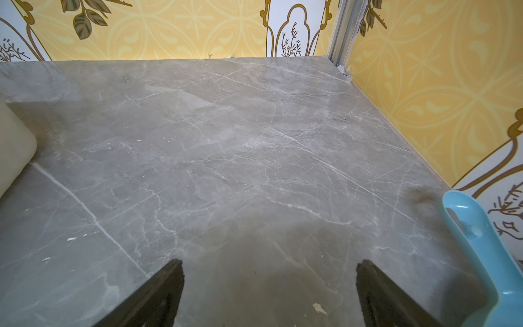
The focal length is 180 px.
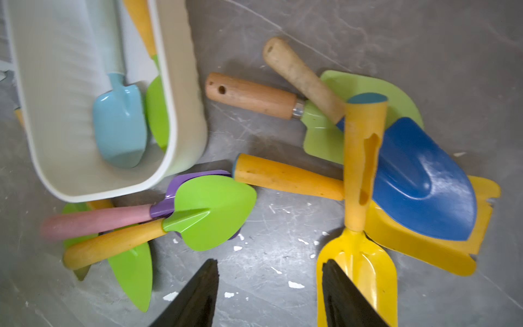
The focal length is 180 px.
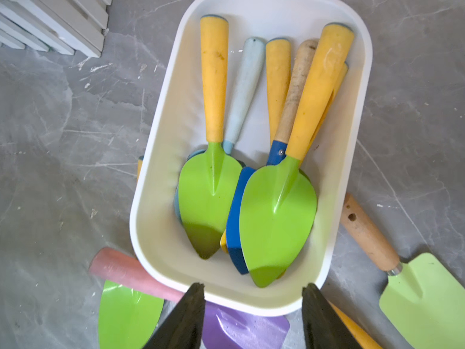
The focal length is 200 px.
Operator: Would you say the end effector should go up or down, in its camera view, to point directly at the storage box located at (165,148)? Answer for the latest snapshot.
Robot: up
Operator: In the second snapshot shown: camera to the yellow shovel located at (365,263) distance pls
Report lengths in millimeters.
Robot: 172
